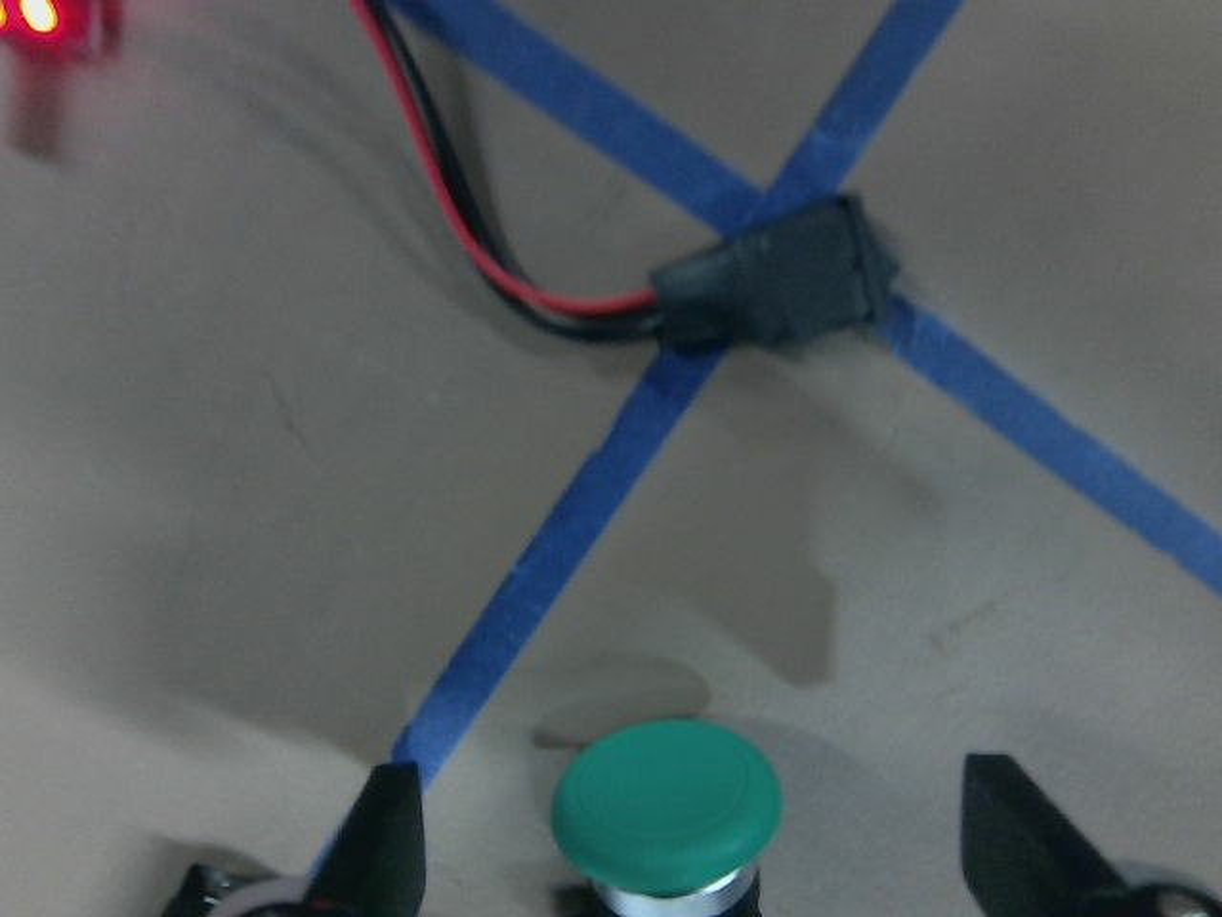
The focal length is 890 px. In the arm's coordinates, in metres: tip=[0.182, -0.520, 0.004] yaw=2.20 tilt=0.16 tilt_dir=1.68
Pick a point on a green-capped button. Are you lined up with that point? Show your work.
Green-capped button: pixel (669, 803)
Spot straight below the gripper: (684, 779)
Error right in the image ~ -0.005 m
Error up in the image ~ 0.004 m
Image right, in the arm's axes = (cos(yaw), sin(yaw)) = (cos(2.20), sin(2.20)) = (-0.589, 0.808)
Image up, in the arm's axes = (-sin(yaw), cos(yaw)) = (-0.808, -0.589)
Move = error right * image right + error up * image up = -0.005 * (-0.589, 0.808) + 0.004 * (-0.808, -0.589) = (0.000, -0.006) m
Target = tip + move = (0.182, -0.520) + (0.000, -0.006) = (0.182, -0.526) m
Length of the move = sqrt(0.000**2 + (-0.006)**2) = 0.006 m
Lined up (within 0.02 m)? 0.006 < 0.02, so yes
